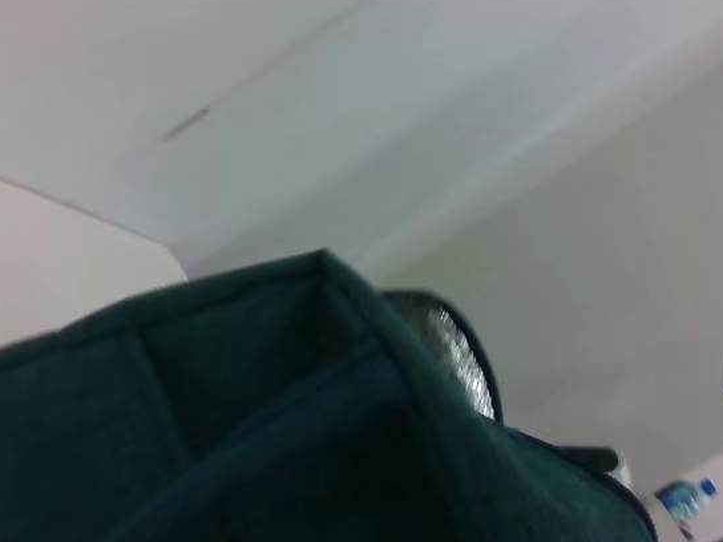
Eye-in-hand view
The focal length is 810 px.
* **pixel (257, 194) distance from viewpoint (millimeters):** 879
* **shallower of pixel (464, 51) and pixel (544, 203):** pixel (464, 51)
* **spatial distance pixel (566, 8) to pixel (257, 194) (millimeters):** 394
